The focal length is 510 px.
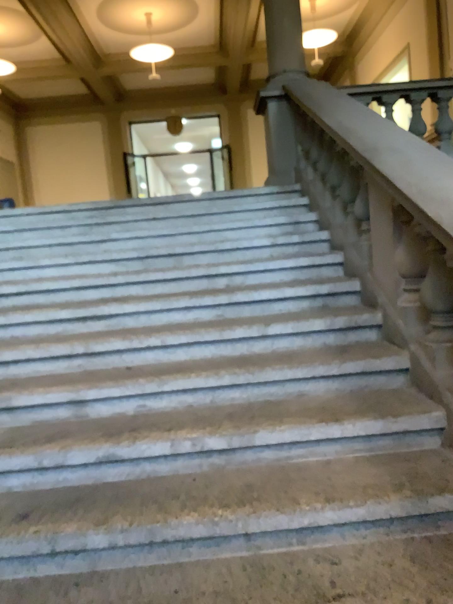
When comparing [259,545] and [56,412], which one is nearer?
[259,545]

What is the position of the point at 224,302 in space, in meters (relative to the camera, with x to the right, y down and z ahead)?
(-0.01, 0.04, 2.94)

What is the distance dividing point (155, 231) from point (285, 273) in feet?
3.87

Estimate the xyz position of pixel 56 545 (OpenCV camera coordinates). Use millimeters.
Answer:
(-541, 800, 1629)

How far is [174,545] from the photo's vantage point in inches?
64.9

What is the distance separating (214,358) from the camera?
2.45 metres

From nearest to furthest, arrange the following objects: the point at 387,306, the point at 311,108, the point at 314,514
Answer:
the point at 314,514
the point at 387,306
the point at 311,108

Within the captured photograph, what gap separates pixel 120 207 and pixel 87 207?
0.30 meters

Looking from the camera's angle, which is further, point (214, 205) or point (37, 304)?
point (214, 205)

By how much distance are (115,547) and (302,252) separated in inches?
90.0

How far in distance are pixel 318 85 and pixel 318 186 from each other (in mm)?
848

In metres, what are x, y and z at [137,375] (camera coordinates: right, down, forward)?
(-0.42, 0.38, 2.39)

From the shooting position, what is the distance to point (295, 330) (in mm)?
2631

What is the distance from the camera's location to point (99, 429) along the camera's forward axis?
6.79ft

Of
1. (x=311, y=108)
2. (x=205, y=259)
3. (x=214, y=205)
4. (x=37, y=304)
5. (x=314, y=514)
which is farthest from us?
(x=214, y=205)

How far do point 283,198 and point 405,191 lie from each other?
237 cm

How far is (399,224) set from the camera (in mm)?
2373

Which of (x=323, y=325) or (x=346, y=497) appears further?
(x=323, y=325)

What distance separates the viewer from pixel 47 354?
8.52 ft

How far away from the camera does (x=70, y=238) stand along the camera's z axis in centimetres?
386

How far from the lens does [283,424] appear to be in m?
1.97

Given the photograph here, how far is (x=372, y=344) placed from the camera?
2.47 meters

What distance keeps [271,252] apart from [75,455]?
78.1 inches
